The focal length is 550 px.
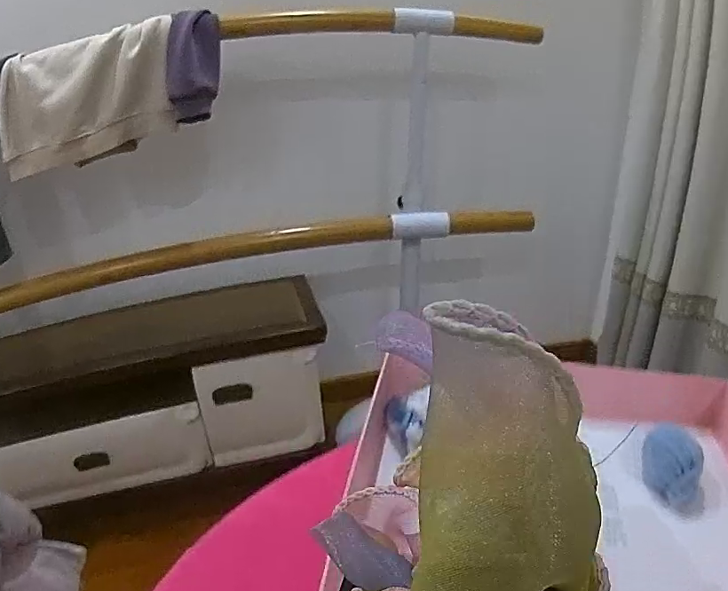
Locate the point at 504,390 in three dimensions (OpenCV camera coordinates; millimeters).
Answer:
(22, 15, 86)

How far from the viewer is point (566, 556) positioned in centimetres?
7.5

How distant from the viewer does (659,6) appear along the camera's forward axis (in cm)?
124.5

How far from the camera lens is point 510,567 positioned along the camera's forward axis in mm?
72

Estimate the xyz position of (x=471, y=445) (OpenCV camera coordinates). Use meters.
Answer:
(0.017, 0.024, 0.085)

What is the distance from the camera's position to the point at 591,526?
8.0 cm

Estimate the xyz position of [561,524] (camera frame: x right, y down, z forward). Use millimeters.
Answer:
(30, 35, 77)

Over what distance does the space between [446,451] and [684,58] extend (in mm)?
1644

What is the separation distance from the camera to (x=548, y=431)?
0.275ft

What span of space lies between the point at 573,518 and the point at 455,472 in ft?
0.07

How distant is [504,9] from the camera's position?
1.25 meters

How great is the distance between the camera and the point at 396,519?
9.7 cm

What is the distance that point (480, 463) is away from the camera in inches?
3.24

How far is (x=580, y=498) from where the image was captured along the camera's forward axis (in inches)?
3.18
